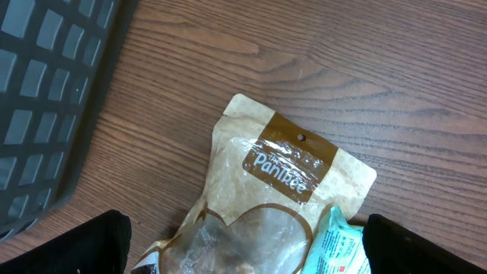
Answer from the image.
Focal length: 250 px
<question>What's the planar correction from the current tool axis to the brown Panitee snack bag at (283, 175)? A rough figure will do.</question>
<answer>4 centimeters to the right, 6 centimeters down</answer>
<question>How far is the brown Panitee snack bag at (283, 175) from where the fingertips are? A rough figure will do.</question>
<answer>Approximately 13 centimeters</answer>
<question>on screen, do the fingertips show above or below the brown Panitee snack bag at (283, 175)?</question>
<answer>Below</answer>
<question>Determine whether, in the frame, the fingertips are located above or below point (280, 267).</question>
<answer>Above</answer>
